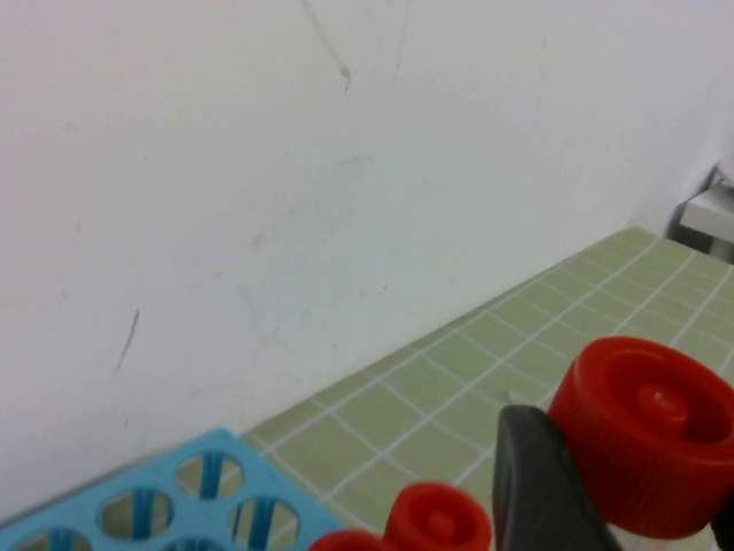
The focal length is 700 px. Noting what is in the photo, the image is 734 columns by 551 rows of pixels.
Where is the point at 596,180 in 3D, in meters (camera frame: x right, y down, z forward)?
(0.193, -0.090, 0.596)

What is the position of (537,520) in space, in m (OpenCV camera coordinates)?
(0.019, 0.027, 0.080)

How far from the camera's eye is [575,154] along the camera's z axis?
534 millimetres

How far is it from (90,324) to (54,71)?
0.312ft

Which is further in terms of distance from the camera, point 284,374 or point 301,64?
point 284,374

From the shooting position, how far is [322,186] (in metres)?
0.33

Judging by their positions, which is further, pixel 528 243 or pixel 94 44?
pixel 528 243

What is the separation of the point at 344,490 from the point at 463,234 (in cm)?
19.3

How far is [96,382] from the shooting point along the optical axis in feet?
0.92

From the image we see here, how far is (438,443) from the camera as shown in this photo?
0.38 metres

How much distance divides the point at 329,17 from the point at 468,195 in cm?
17.7

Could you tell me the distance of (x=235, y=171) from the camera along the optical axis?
286 mm

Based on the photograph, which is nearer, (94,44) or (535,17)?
(94,44)

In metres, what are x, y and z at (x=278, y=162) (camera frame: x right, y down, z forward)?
(-0.040, -0.054, 0.302)

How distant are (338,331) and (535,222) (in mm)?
209

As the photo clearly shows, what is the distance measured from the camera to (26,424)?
0.26m

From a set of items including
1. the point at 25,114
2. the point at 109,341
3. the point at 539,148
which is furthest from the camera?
the point at 539,148

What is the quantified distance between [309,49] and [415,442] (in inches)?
8.23

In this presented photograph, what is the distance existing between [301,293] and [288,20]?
5.34 inches

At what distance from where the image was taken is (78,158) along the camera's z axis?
0.23 meters

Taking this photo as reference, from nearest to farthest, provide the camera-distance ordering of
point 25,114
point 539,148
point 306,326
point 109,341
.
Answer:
point 25,114, point 109,341, point 306,326, point 539,148

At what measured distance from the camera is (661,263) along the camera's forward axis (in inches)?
26.64

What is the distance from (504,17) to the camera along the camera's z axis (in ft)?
1.26
